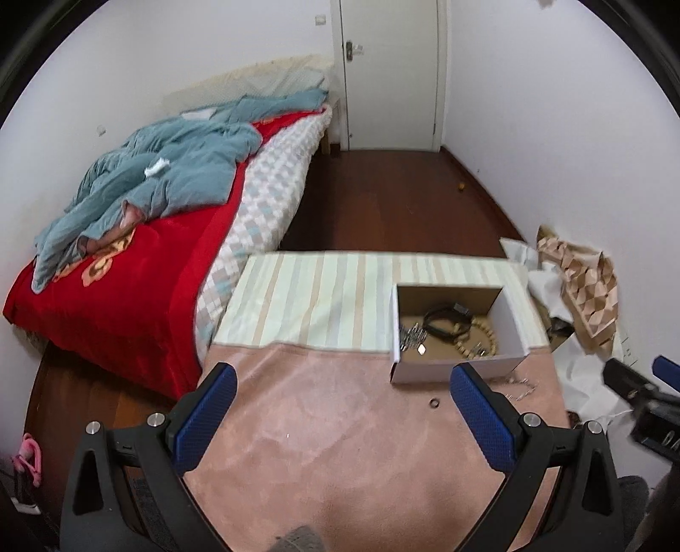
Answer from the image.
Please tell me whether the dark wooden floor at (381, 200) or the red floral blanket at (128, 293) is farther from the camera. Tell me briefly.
Looks like the dark wooden floor.
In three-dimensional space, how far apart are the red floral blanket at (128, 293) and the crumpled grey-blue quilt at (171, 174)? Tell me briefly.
The distance is about 0.394 meters.
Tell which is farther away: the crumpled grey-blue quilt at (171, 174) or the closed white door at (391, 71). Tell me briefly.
The closed white door lies farther out.
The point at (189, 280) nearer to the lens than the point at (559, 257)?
Yes.
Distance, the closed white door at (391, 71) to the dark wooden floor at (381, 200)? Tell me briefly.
That's roughly 1.262 meters.
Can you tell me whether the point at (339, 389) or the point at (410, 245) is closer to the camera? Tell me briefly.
The point at (339, 389) is the nearer one.
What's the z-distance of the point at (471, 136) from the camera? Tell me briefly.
I'd estimate 1.475 meters.
